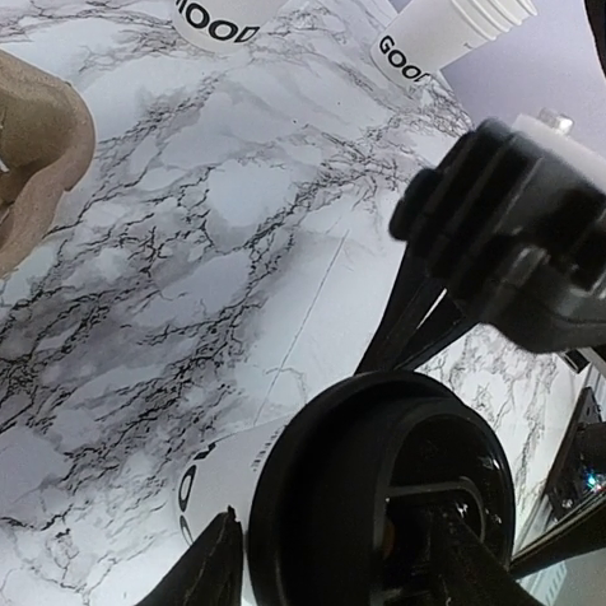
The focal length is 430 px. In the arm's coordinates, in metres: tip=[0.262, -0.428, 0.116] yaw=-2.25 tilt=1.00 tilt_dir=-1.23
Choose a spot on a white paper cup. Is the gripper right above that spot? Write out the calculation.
White paper cup: pixel (217, 23)
Where the gripper would land: (187, 500)
Error right in the image ≈ -0.030 m (measured parallel to the ground, though from here the point appears right of the landing spot)
Error up in the image ≈ 0.276 m
Image right, in the arm's axes = (cos(yaw), sin(yaw)) = (cos(-2.25), sin(-2.25)) = (-0.628, -0.778)
Image up, in the arm's axes = (-sin(yaw), cos(yaw)) = (0.778, -0.628)
Move = error right * image right + error up * image up = -0.030 * (-0.628, -0.778) + 0.276 * (0.778, -0.628) = (0.234, -0.150) m
Target = tip + move = (0.262, -0.428) + (0.234, -0.150) = (0.496, -0.578) m
Distance to move = sqrt(0.234^2 + (-0.150)^2) = 0.278 m
Lined up (within 0.02 m)? 0.278 >= 0.02, so no
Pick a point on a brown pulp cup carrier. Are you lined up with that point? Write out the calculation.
Brown pulp cup carrier: pixel (5, 131)
Where the gripper would land: (187, 500)
Error right in the image ≈ -0.114 m
Error up in the image ≈ 0.142 m
Image right, in the arm's axes = (cos(yaw), sin(yaw)) = (cos(-2.25), sin(-2.25)) = (-0.628, -0.778)
Image up, in the arm's axes = (-sin(yaw), cos(yaw)) = (0.778, -0.628)
Move = error right * image right + error up * image up = -0.114 * (-0.628, -0.778) + 0.142 * (0.778, -0.628) = (0.182, 0.000) m
Target = tip + move = (0.262, -0.428) + (0.182, 0.000) = (0.444, -0.428) m
Distance to move = sqrt(0.182^2 + 0.000^2) = 0.182 m
Lined up (within 0.02 m)? 0.182 >= 0.02, so no
